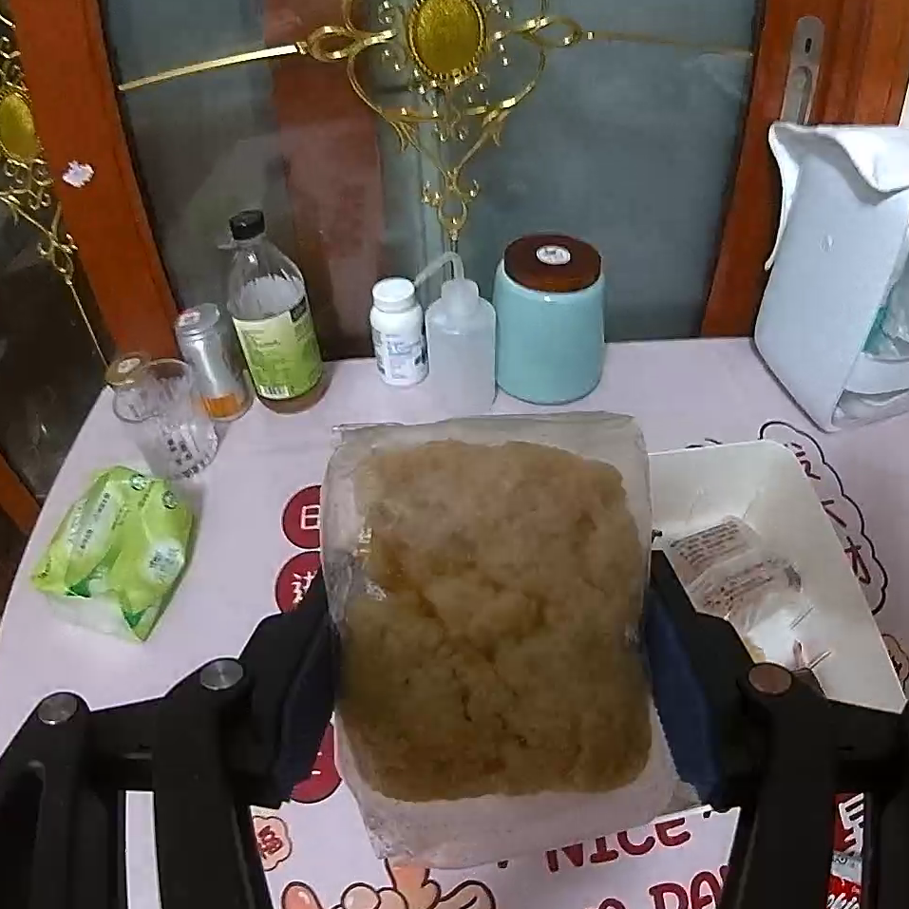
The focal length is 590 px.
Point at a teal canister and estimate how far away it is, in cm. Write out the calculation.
Location: (547, 293)
Edge pixels: (497, 319), (603, 318)
Span in pixels = √((603 - 497)² + (319 - 318)²) = 106 px
Real span ≈ 9.3 cm
Depth = focal length · real span / span in pixels = 590 · 9.3 / 106 = 51.8 cm
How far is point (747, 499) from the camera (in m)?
0.439
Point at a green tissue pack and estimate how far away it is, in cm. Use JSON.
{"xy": [109, 571], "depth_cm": 37.1}
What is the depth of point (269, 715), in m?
0.067
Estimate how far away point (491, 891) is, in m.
0.263
